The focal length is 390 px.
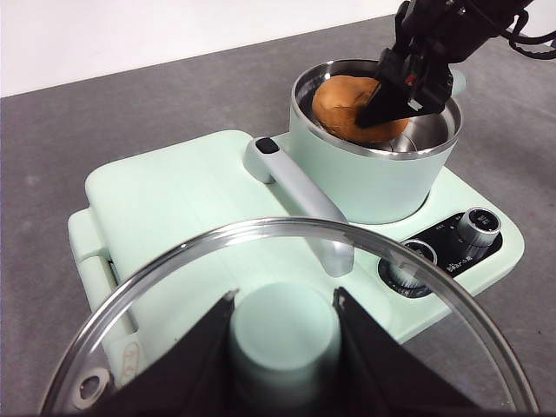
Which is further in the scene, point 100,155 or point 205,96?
point 205,96

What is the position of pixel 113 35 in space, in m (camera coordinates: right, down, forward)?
(-0.256, -0.260, 0.593)

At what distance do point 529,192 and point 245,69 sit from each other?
463 millimetres

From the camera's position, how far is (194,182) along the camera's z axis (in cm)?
35.6

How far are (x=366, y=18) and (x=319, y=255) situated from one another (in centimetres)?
70.1

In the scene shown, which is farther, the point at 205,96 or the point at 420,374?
the point at 205,96

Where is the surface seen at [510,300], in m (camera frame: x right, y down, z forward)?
(0.224, 0.091, 0.394)

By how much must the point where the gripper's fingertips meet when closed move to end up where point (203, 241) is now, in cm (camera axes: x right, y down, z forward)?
(-3.7, -1.5, 5.4)

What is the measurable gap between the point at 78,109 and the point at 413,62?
18.40 inches

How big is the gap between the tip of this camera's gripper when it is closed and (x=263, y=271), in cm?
17.3

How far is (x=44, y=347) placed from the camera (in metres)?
0.332

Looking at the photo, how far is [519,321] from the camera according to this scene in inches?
14.87

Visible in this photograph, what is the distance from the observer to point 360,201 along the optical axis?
0.355 meters

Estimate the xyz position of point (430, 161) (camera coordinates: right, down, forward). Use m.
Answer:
(0.123, -0.040, 0.334)

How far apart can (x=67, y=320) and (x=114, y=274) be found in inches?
3.43

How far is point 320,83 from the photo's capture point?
0.404 m

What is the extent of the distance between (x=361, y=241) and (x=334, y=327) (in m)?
0.084

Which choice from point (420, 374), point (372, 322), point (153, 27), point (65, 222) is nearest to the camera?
point (420, 374)

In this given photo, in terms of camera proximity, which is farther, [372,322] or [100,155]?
[100,155]

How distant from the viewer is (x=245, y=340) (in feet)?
0.322

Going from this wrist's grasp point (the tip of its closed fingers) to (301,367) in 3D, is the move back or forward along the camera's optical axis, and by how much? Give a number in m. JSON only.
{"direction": "back", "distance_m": 0.030}

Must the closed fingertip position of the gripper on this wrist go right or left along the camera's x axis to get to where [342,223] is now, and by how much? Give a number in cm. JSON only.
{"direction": "right", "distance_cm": 2.7}

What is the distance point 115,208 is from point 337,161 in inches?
7.46

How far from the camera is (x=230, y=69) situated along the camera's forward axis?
663mm

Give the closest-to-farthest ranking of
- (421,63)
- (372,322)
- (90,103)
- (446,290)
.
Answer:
(372,322) < (446,290) < (421,63) < (90,103)

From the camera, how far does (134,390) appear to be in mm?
73

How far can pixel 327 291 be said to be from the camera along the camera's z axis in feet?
0.934
